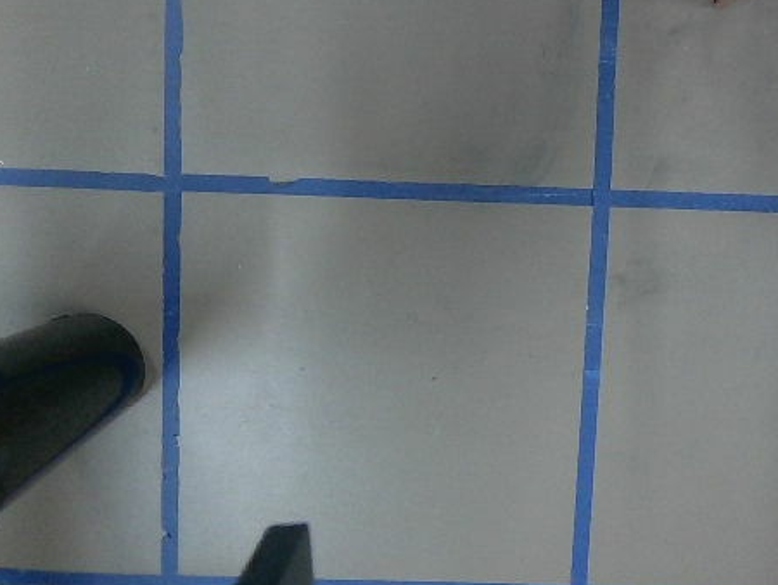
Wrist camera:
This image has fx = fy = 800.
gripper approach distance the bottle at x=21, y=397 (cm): 18
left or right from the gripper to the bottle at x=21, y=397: left
